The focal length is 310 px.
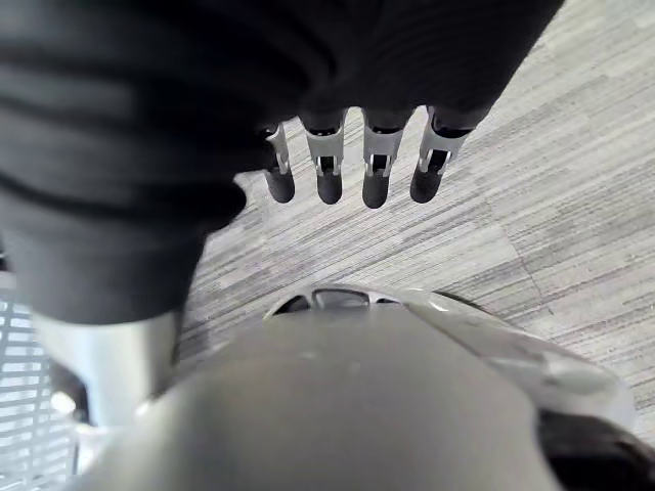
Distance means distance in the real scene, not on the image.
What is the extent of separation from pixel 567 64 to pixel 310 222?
0.601 meters

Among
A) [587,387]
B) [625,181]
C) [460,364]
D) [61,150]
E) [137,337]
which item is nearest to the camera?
[61,150]

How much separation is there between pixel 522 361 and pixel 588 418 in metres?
0.036

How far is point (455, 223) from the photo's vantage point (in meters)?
0.606

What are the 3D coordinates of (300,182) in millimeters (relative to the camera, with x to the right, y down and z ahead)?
(-47, -186, 765)

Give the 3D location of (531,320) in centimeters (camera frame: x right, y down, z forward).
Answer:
(36.0, 10.7, 52.3)

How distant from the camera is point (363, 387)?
3.45 inches

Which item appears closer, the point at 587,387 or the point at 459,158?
the point at 587,387

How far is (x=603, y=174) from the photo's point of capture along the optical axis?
537mm

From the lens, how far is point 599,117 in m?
0.558

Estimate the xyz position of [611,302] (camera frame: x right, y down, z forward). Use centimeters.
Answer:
(46.7, 7.2, 48.9)

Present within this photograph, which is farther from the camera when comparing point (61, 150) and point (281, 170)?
point (281, 170)

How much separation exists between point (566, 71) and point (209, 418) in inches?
32.74

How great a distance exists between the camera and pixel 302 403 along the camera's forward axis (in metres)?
0.084

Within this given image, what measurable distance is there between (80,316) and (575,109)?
0.792 meters

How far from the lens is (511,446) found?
75 mm

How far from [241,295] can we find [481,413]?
27.77 inches

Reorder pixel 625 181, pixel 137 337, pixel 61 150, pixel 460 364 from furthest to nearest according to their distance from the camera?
pixel 625 181, pixel 460 364, pixel 137 337, pixel 61 150

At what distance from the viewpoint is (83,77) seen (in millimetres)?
40

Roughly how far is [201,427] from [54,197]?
2.29 inches

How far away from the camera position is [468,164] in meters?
0.624

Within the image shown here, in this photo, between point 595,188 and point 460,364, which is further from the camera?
point 595,188

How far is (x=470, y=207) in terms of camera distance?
604mm
